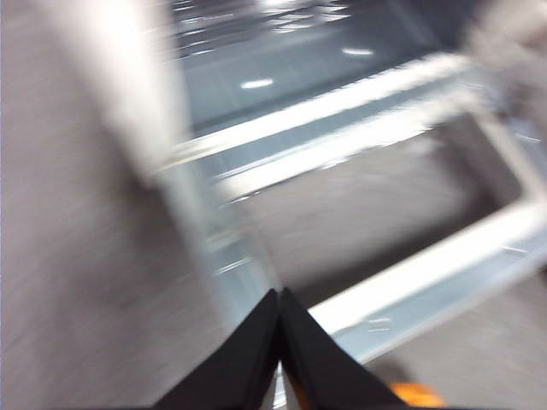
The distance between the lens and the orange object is 9.8 inches.
